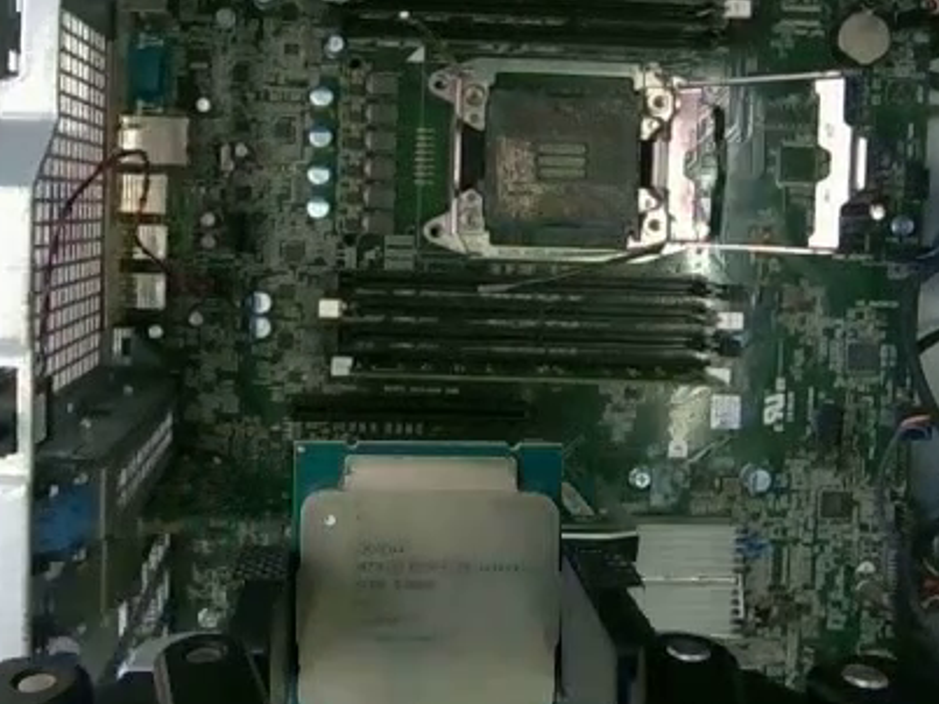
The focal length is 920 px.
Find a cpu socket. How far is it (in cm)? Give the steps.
Location: (569, 159)
Endpoints: (451, 158), (687, 162)
Size in pixels = sqrt((687 - 451)^2 + (162 - 158)^2) = 236 px
Physical size ≈ 8.9 cm
Distance = focal length * physical size / size in pixels = 920 * 8.9 / 236 = 34.7 cm
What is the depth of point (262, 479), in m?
0.323
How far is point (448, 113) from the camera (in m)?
0.352
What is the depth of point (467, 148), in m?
0.352
